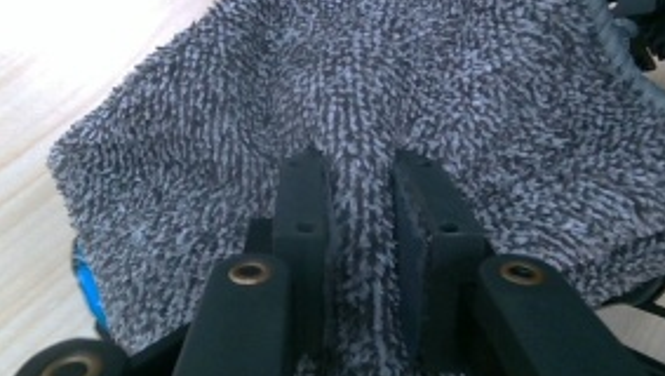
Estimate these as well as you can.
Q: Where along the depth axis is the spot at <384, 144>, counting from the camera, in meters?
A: 0.097
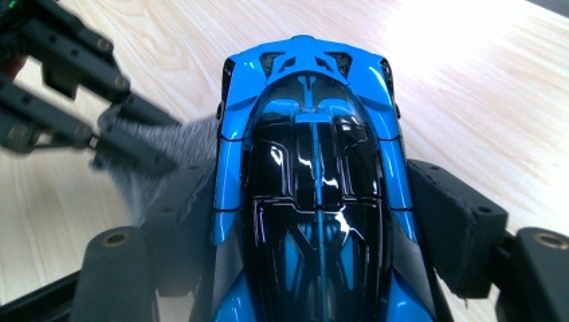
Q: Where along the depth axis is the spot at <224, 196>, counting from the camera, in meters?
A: 0.078
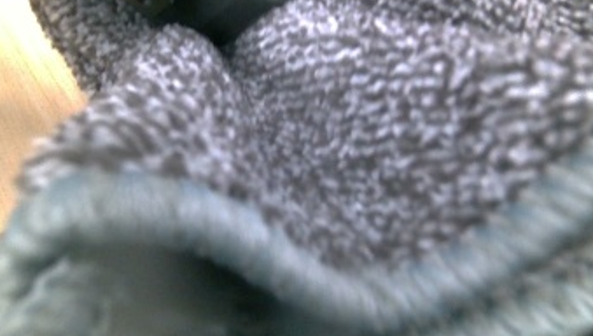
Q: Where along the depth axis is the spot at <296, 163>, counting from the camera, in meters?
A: 0.060
